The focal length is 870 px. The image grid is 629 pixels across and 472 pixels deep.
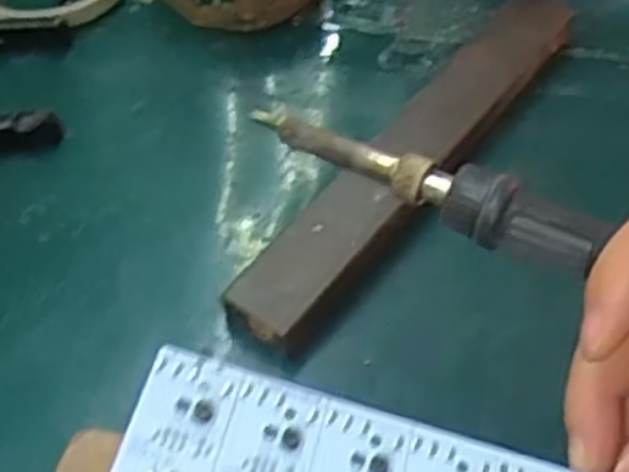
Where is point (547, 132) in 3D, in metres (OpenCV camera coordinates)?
(0.100, -0.045, 0.371)

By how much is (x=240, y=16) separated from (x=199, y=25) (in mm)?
22

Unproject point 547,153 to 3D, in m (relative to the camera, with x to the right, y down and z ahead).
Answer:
(0.100, -0.035, 0.370)

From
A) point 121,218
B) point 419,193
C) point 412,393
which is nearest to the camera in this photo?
point 419,193

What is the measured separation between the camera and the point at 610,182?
0.366 m

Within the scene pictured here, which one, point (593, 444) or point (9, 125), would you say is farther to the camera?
point (9, 125)

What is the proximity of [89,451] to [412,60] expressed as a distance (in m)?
0.222

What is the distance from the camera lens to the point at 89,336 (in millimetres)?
316

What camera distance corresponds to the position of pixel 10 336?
31.5 cm

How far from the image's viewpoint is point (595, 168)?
1.210 feet

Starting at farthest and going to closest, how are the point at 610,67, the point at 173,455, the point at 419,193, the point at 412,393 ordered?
the point at 610,67
the point at 412,393
the point at 419,193
the point at 173,455

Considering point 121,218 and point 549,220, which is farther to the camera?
point 121,218

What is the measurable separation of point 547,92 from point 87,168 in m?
0.200

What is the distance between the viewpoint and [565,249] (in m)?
0.213

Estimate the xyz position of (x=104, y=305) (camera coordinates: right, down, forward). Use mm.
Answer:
(-77, 25, 323)

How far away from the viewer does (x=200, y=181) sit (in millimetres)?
358

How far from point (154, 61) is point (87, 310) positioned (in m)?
0.130

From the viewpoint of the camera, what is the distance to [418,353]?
30.9cm

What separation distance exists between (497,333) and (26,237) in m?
0.182

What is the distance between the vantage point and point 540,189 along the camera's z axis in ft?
1.200

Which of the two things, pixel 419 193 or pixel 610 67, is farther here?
pixel 610 67

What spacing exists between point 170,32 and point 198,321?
0.157 m

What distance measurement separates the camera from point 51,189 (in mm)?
353
